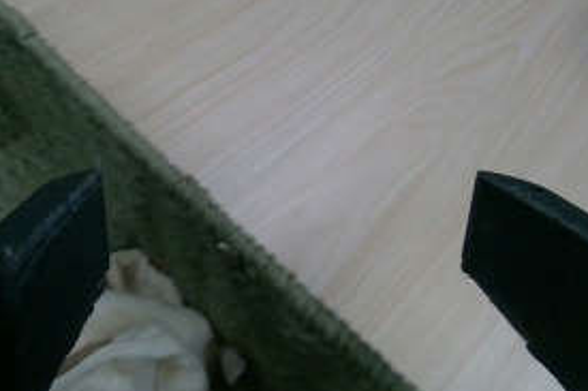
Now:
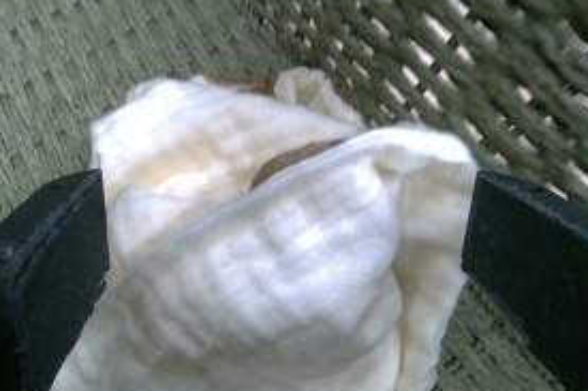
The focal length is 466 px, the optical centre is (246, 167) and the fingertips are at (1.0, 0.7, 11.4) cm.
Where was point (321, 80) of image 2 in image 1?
[139, 257]
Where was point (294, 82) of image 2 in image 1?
[116, 264]
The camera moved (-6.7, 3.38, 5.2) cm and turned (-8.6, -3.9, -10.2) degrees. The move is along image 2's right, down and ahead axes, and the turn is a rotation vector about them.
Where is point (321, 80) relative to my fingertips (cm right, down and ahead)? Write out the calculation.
Match in image 1: (139, 257)
Lens distortion: small
Corrected for the turn = (139, 257) rotated by (8.6, 3.9, 10.2) degrees = (165, 169)
Disparity in x = 165 - 321 = -156 px
Pixels from centre = 165 - 246 = -81 px
Depth = (focal length * move right - pixels from centre * move ahead) / disparity = (466 * (-6.7) - (-81) * 5.2) / (-156) = (-3122.2 - (-421.2)) / (-156) = -2701 / (-156) = 17.3 cm
Right of the camera = (x - centre x) * depth / focal length = (321 - 246) * 17.3 / 466 = 2.8 cm
Down from the camera = (y - centre y) * depth / focal length = (80 - 167) * 17.3 / 466 = -3.2 cm
Offset = (right, down, depth) - fingertips = (2.8, -3.2, 17.3) - (1.0, 0.7, 11.4) = (1.8, -3.9, 5.9) cm
Between the fingers? no
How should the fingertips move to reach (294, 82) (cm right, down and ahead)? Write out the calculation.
Match in image 1: (116, 264)
Lens distortion: small
Corrected for the turn = (116, 264) rotated by (8.6, 3.9, 10.2) degrees = (143, 171)
Disparity in x = 143 - 294 = -151 px
Pixels from centre = 143 - 246 = -103 px
Depth = (focal length * move right - pixels from centre * move ahead) / disparity = (466 * (-6.7) - (-103) * 5.2) / (-151) = (-3122.2 - (-535.6)) / (-151) = -2586.6 / (-151) = 17.1 cm
Right of the camera = (x - centre x) * depth / focal length = (294 - 246) * 17.1 / 466 = 1.8 cm
Down from the camera = (y - centre y) * depth / focal length = (82 - 167) * 17.1 / 466 = -3.1 cm
Offset = (right, down, depth) - fingertips = (1.8, -3.1, 17.1) - (1.0, 0.7, 11.4) = (0.8, -3.8, 5.7) cm
Between the fingers? no
